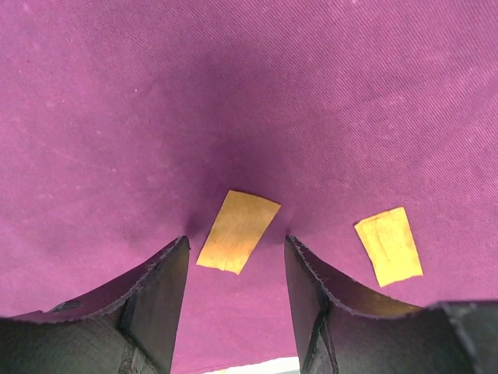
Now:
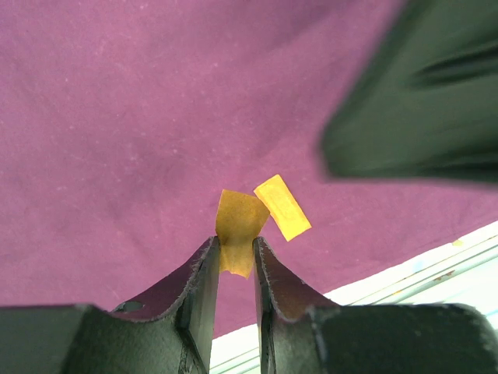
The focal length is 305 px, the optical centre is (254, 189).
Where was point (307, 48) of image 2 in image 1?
out of view
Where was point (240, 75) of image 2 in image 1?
[402, 29]
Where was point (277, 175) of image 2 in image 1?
[401, 209]
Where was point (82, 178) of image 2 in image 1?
[77, 185]
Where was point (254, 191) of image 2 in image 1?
[356, 227]
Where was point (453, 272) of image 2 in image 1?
out of view
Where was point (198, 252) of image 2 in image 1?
on the gripper
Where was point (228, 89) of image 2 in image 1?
[367, 56]
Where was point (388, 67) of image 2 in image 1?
moved
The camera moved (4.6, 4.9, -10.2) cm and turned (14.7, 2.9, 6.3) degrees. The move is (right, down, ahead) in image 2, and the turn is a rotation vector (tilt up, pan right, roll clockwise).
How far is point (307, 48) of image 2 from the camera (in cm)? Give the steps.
Match in image 1: out of view, so can't triangulate
Depth ≈ 20.4 cm
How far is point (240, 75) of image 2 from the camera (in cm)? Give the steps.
Match in image 1: (402, 29)
Lens distortion: small
With the camera's turn undone = (402, 29) rotated by (-14.7, -2.9, -6.3) degrees = (358, 108)
Shift in x = 358 - 240 = 118 px
Pixels from centre = 358 - 254 = 104 px
Depth = (focal length × move right - pixels from centre × move ahead) / shift = (305 × 4.6 - 104 × (-10.2)) / 118 = (1403 - (-1060.8)) / 118 = 2463.8 / 118 = 20.9 cm
